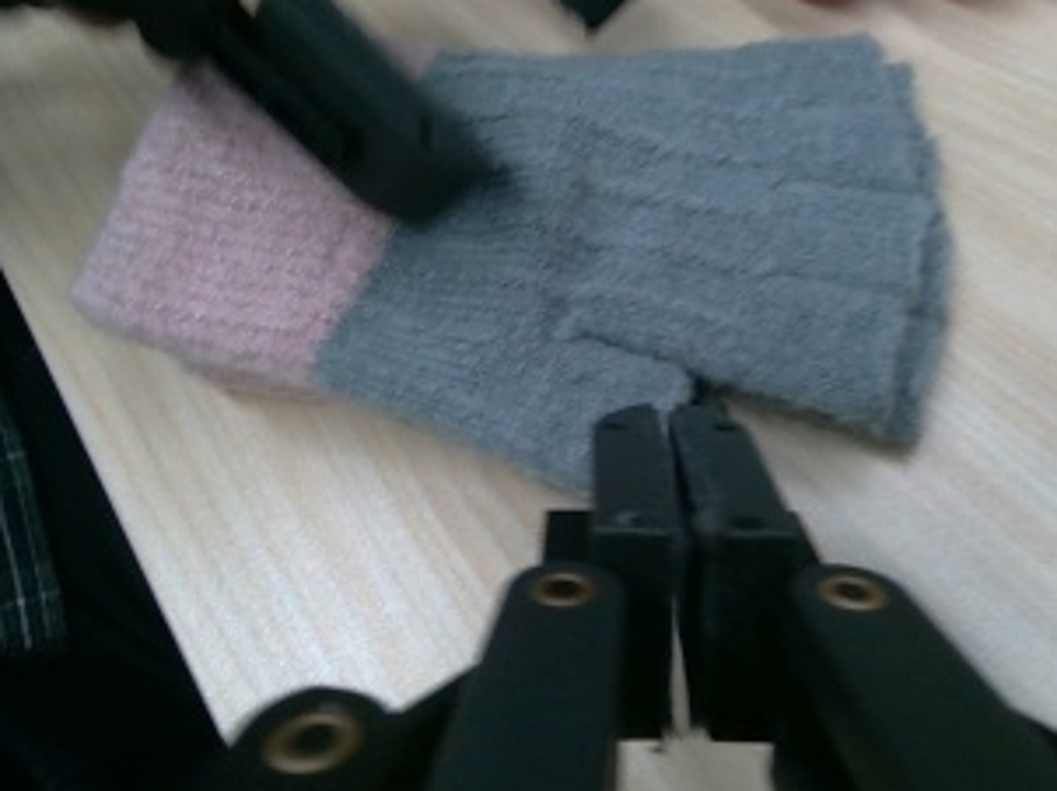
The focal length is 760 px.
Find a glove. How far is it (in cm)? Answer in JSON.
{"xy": [687, 215], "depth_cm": 15.1}
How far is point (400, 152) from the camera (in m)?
0.127
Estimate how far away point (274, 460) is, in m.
0.162
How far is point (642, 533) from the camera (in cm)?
7.5
